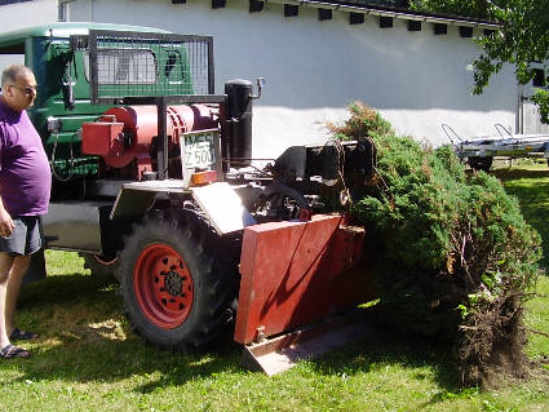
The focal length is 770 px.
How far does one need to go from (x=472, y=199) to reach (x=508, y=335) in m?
0.90

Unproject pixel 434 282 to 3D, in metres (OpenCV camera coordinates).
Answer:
(1.03, 0.49, 5.03)

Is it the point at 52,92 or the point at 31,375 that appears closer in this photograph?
the point at 31,375

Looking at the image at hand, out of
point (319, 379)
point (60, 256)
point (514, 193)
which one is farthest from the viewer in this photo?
point (514, 193)

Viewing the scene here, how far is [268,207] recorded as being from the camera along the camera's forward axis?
17.4 ft

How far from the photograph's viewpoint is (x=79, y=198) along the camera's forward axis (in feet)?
20.6

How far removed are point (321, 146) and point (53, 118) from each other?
210 cm

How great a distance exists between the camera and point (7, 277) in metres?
5.37

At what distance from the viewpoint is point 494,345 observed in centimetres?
487

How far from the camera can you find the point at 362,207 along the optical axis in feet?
17.0

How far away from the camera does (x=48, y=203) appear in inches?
221

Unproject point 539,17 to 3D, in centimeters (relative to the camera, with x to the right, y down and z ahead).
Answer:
(436, -311, 1276)

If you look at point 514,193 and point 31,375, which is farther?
point 514,193

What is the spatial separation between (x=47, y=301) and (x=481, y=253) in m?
3.94

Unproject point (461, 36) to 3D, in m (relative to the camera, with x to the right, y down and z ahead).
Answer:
(4.63, -4.19, 19.16)

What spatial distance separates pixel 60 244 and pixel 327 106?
10.2 meters

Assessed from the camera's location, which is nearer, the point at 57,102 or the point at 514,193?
the point at 57,102

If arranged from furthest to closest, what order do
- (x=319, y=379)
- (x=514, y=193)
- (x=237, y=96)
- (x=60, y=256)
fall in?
(x=514, y=193)
(x=60, y=256)
(x=237, y=96)
(x=319, y=379)

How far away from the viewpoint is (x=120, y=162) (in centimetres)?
577

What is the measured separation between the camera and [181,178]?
5.76 meters

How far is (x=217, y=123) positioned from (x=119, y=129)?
0.82 meters

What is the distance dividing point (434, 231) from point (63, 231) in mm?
2842

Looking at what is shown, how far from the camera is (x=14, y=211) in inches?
205
